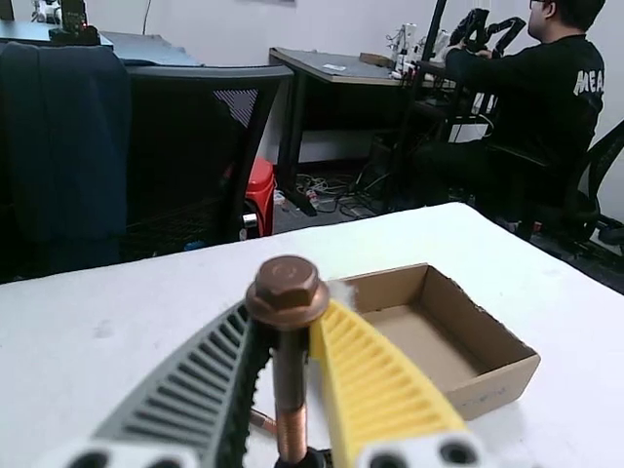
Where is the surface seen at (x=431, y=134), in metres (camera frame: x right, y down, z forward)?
(0.565, -0.481, 2.119)

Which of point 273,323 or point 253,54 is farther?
point 253,54

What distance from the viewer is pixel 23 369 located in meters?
0.34

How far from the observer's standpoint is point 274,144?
2.26 metres

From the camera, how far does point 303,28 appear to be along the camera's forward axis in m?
2.26

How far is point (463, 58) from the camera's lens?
167.5cm

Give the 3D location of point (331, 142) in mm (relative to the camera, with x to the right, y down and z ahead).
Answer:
(101, -508, 2445)

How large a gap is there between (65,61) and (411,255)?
443 millimetres

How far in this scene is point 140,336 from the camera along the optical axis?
38.7cm

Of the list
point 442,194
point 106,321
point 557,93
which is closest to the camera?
point 106,321

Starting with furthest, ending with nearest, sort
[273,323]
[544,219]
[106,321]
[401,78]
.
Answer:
[401,78] → [544,219] → [106,321] → [273,323]

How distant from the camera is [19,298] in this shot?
0.41m

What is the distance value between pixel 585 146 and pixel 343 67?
1109mm

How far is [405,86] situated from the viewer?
215.3cm

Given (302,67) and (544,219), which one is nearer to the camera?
(544,219)

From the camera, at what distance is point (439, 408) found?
87mm

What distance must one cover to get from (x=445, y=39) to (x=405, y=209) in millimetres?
797

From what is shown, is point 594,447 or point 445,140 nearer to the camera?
point 594,447

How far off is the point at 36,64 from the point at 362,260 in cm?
39.7

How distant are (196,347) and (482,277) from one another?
1.684ft

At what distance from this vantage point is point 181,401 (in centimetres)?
8.7

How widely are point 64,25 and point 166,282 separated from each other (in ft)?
2.77

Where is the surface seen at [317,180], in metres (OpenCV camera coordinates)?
(0.020, -0.302, 2.490)
